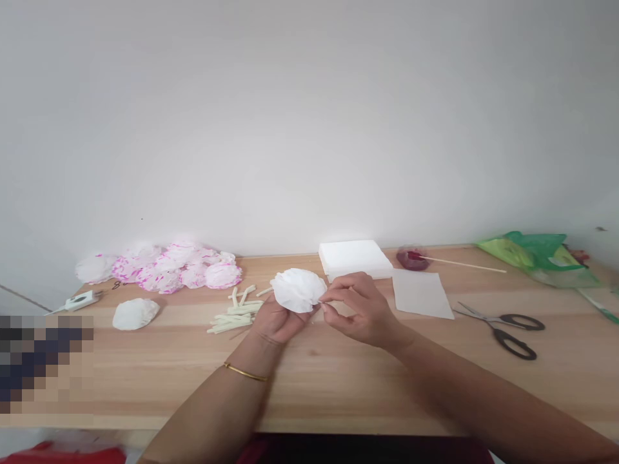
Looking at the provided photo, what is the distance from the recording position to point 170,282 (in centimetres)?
43.1

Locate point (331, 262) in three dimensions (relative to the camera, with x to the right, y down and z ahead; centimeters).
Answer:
(4.8, 9.4, 49.1)

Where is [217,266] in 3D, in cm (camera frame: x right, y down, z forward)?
(-21.7, 10.6, 45.2)

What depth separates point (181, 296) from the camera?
0.434 m

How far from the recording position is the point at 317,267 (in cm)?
51.3

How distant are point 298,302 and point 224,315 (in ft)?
0.623

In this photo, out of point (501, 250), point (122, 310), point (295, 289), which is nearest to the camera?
point (295, 289)

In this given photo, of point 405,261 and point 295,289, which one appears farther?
point 405,261

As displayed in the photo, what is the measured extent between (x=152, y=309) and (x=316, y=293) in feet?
1.195

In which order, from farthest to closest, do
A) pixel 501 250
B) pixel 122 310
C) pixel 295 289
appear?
pixel 501 250
pixel 122 310
pixel 295 289

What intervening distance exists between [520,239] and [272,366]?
0.596 metres

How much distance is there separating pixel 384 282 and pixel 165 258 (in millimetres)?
501

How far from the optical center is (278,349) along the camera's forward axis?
0.315 m

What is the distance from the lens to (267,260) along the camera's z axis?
20.77 inches

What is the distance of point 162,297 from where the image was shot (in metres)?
0.434

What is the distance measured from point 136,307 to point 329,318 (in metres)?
0.397

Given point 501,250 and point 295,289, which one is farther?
point 501,250

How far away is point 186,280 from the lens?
0.441m

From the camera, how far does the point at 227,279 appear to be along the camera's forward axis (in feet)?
1.438

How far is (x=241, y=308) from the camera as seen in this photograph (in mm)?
401

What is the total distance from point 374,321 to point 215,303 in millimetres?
323

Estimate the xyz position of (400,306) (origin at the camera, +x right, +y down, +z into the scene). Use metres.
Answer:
(0.171, 0.191, 0.433)
